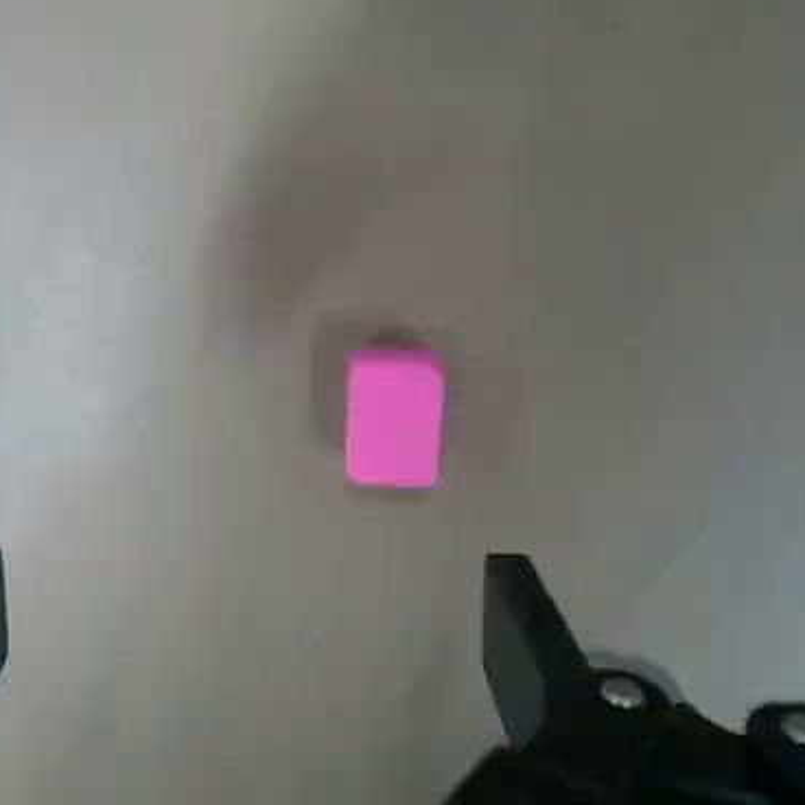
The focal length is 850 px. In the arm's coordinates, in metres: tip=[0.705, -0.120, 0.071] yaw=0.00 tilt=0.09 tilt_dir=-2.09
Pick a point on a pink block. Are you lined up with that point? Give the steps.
Pink block: at (394, 383)
Going straight down, the gripper lands at: (279, 429)
Error right in the picture ≈ 0.029 m
Error up in the picture ≈ 0.017 m
Picture right, in the arm's axes = (cos(yaw), sin(yaw)) = (cos(0.00), sin(0.00)) = (1.000, 0.000)
Picture up, in the arm's axes = (-sin(yaw), cos(yaw)) = (0.000, 1.000)
Move = error right × picture right + error up × picture up = 0.029 × (1.000, 0.000) + 0.017 × (0.000, 1.000) = (0.029, 0.017) m
Goal = tip + move = (0.705, -0.120) + (0.029, 0.017) = (0.734, -0.103) m
Distance to move = √(0.029² + 0.017²) = 0.034 m
Lined up (within 0.02 m)? 0.034 ≥ 0.02, so no
